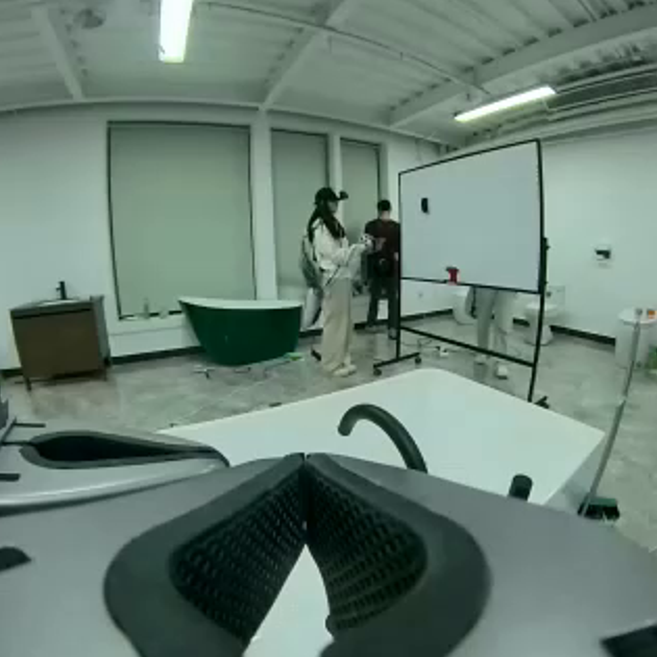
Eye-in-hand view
Please tell me how long the green tub is. I need it in meters. No need to be exact. Answer: 1.3
From where this photo was taken, how far away is the whiteboard, in meters? No need to be exact. Answer: 2.4
